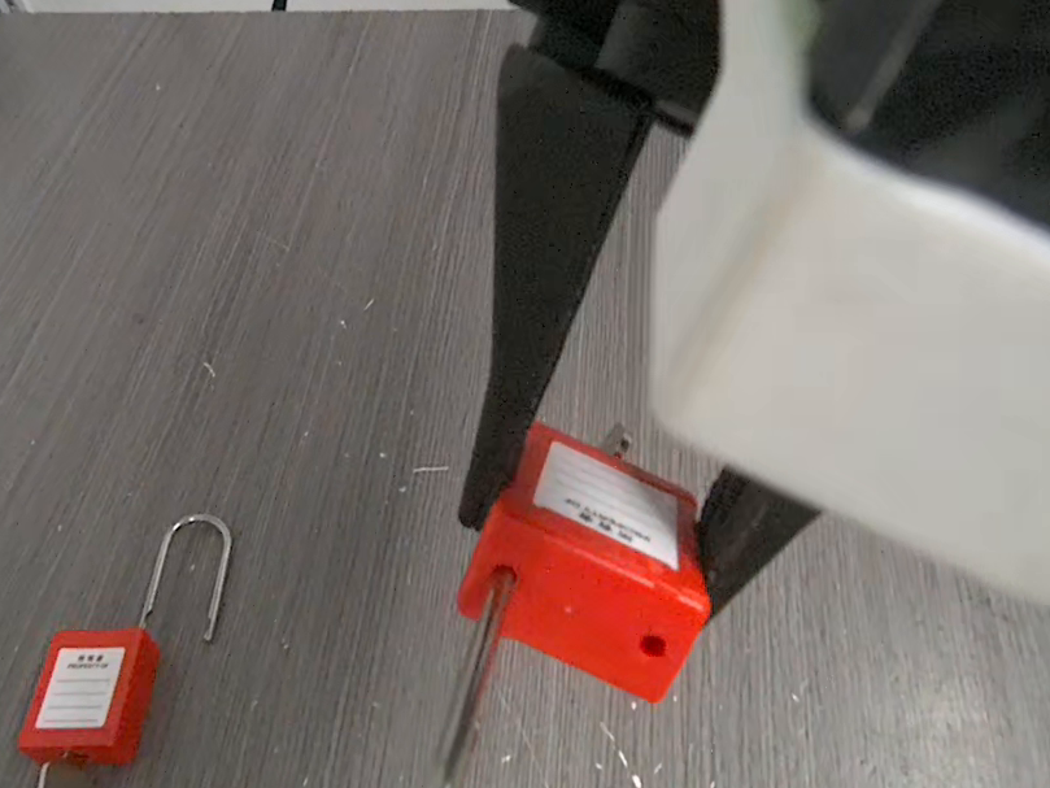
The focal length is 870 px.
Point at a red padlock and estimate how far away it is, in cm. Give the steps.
Position in the image: (586, 532)
Edge pixels: (490, 514), (709, 616)
Apparent size = sqrt((709 - 490)^2 + (616 - 514)^2) = 242 px
Real size: about 3.9 cm
Depth = focal length * real size / apparent size = 870 * 3.9 / 242 = 14.0 cm
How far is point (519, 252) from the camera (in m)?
0.13
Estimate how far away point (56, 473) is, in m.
0.43
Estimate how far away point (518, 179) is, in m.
0.13
